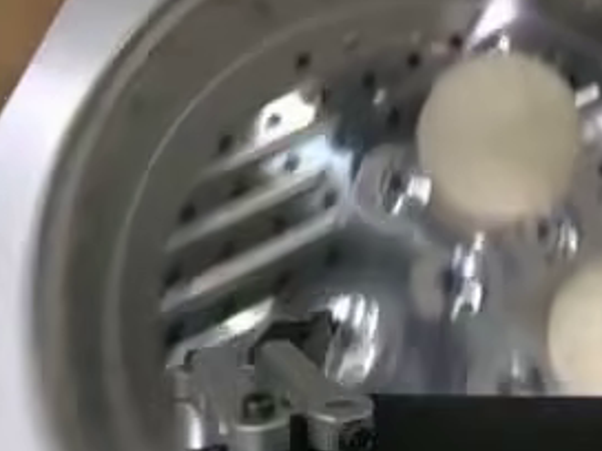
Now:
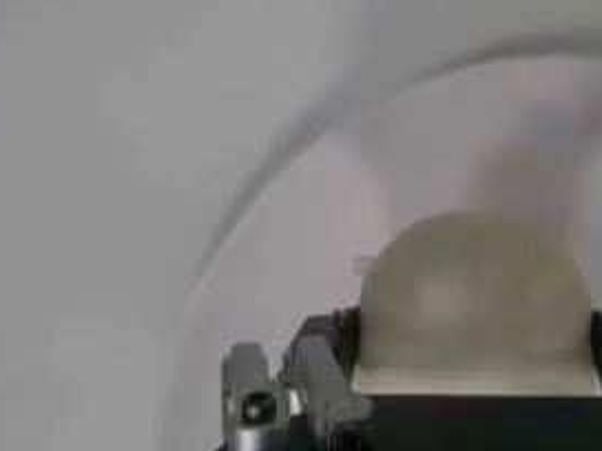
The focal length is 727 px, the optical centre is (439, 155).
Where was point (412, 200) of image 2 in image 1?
out of view
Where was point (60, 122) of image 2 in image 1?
out of view
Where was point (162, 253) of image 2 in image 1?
out of view
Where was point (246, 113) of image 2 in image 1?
out of view
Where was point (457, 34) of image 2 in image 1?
out of view
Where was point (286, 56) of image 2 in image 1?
out of view
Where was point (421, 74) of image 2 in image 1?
out of view
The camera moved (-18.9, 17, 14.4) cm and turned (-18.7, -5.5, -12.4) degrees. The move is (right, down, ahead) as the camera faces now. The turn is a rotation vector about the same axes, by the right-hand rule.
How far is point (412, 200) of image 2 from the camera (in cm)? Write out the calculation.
In image 1: out of view, so can't triangulate
Estimated depth ≈ 29.4 cm
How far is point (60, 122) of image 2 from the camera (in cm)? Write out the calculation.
In image 1: out of view, so can't triangulate
Estimated depth ≈ 29.4 cm
